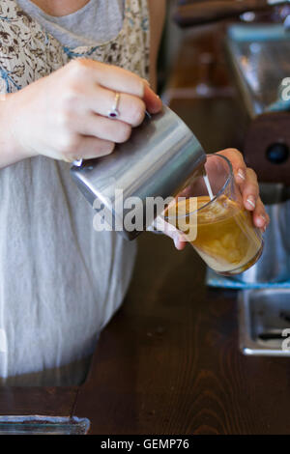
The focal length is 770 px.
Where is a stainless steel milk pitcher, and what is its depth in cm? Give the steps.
Location: (142, 166)
Edges: (89, 201), (192, 134)
Size in the image = √((192 − 89)² + (201 − 134)²) = 123 px
Actual size ≈ 9.0 cm
Distance from the camera = focal length × actual size ÷ size in the image = 770 × 9.0 ÷ 123 = 56.3 cm
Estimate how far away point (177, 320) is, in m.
0.814
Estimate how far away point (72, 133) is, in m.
0.528
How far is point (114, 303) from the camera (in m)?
0.814
